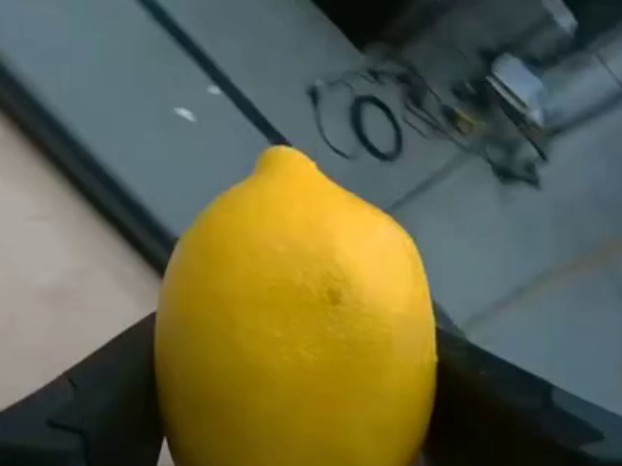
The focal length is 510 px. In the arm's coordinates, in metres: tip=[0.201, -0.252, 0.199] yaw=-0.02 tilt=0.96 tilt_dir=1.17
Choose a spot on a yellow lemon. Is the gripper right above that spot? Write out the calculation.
Yellow lemon: pixel (299, 337)
Going straight down, the gripper lands at: (296, 331)
Offset right in the image ~ -0.020 m
Offset up in the image ~ -0.013 m
Image right, in the arm's axes = (cos(yaw), sin(yaw)) = (cos(-0.02), sin(-0.02)) = (1.000, -0.020)
Image up, in the arm's axes = (-sin(yaw), cos(yaw)) = (0.020, 1.000)
Move = offset right * image right + offset up * image up = -0.020 * (1.000, -0.020) + (-0.013) * (0.020, 1.000) = (-0.020, -0.013) m
New position = tip + move = (0.201, -0.252) + (-0.020, -0.013) = (0.181, -0.265) m
Length of the move = sqrt((-0.020)**2 + (-0.013)**2) = 0.024 m
Lined up (within 0.02 m)? 0.024 >= 0.02, so no
